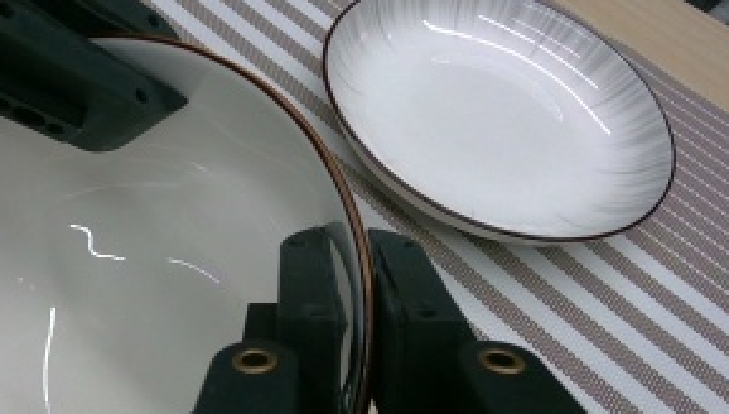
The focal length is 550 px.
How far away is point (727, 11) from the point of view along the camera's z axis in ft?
5.857

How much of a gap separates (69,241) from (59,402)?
0.043 m

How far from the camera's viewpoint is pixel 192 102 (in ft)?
0.324

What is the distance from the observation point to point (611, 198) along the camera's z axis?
0.287 metres

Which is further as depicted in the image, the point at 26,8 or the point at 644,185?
the point at 644,185

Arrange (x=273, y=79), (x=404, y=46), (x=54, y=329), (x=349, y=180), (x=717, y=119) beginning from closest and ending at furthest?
1. (x=54, y=329)
2. (x=349, y=180)
3. (x=273, y=79)
4. (x=404, y=46)
5. (x=717, y=119)

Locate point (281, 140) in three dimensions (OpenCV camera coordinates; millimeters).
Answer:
(-15, -11, 94)

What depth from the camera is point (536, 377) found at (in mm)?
64

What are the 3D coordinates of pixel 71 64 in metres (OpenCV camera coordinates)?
(-0.048, -0.023, 0.086)

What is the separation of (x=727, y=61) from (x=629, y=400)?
29.4 cm

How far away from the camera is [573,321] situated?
0.842ft

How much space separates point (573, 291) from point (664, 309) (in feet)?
0.149

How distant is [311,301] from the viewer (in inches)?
2.93

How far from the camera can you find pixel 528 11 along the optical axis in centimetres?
34.4

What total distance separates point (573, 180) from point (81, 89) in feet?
0.859

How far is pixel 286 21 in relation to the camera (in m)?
0.331

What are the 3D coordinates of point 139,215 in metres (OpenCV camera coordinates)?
(-0.056, 0.002, 0.132)

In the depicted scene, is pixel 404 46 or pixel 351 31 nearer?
pixel 351 31

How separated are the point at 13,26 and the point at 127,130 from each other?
0.081 ft

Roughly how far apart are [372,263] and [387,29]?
0.263 metres

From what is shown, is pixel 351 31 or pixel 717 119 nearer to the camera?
pixel 351 31

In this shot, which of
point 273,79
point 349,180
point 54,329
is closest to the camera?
point 54,329

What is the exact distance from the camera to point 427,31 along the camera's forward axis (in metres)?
0.337
